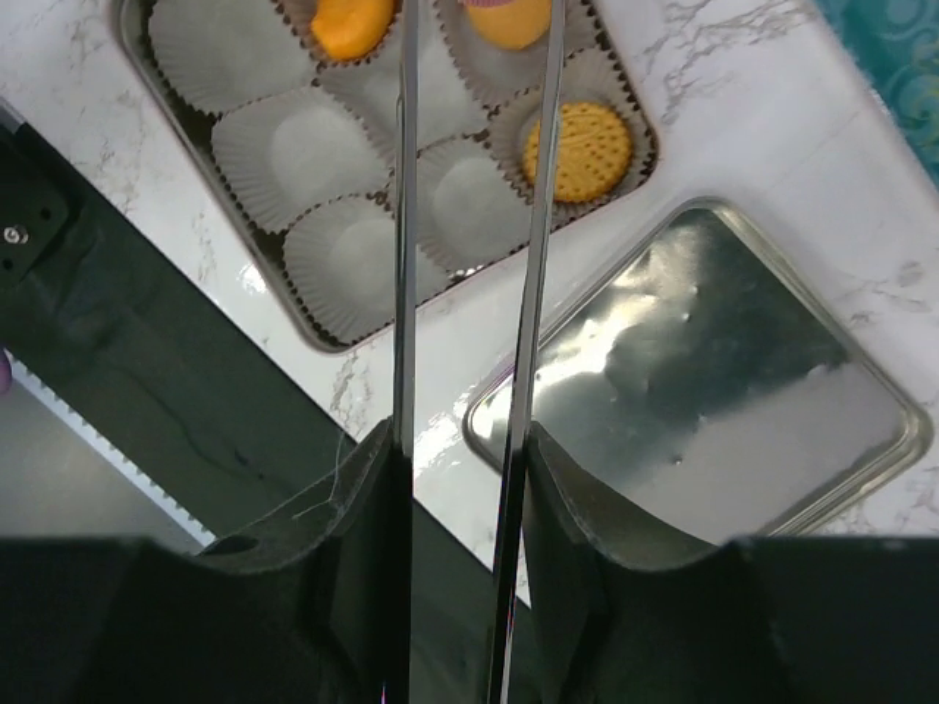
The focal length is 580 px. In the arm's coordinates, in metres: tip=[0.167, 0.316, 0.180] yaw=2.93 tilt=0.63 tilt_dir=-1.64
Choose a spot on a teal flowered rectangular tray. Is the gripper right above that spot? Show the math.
Teal flowered rectangular tray: at (891, 35)
Spot straight below the gripper: (494, 317)
Error right in the image ≈ 0.179 m
Error up in the image ≈ 0.133 m
Image right, in the arm's axes = (cos(yaw), sin(yaw)) = (cos(2.93), sin(2.93)) = (-0.978, 0.210)
Image up, in the arm's axes = (-sin(yaw), cos(yaw)) = (-0.210, -0.978)
Move = error right × image right + error up × image up = 0.179 × (-0.978, 0.210) + 0.133 × (-0.210, -0.978) = (-0.203, -0.092) m
New position = tip + move = (0.167, 0.316) + (-0.203, -0.092) = (-0.036, 0.224) m
Distance to move = √((-0.203)² + (-0.092)²) = 0.223 m
Lined up (within 0.02 m)? 0.223 ≥ 0.02, so no
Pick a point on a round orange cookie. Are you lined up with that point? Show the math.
Round orange cookie: at (594, 143)
Spot straight below the gripper: (494, 317)
Error right in the image ≈ 0.047 m
Error up in the image ≈ 0.087 m
Image right, in the arm's axes = (cos(yaw), sin(yaw)) = (cos(2.93), sin(2.93)) = (-0.978, 0.210)
Image up, in the arm's axes = (-sin(yaw), cos(yaw)) = (-0.210, -0.978)
Move = error right × image right + error up × image up = 0.047 × (-0.978, 0.210) + 0.087 × (-0.210, -0.978) = (-0.064, -0.075) m
New position = tip + move = (0.167, 0.316) + (-0.064, -0.075) = (0.103, 0.241) m
Distance to move = √((-0.064)² + (-0.075)²) = 0.099 m
Lined up (within 0.02 m)? 0.099 ≥ 0.02, so no
